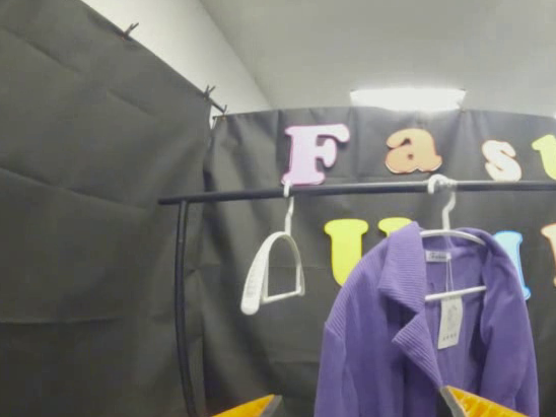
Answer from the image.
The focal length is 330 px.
1. How far does pixel (527, 89) lie from the point of view of this shot? (in m) Answer in JSON.
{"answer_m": 2.29}
2. What's the z-distance of pixel (212, 209) from the camera? (in m) Answer in JSON.
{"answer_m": 1.33}
3. how much further is pixel (406, 172) than pixel (515, 339) from the cam
(in m) Answer in JSON.
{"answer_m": 0.87}
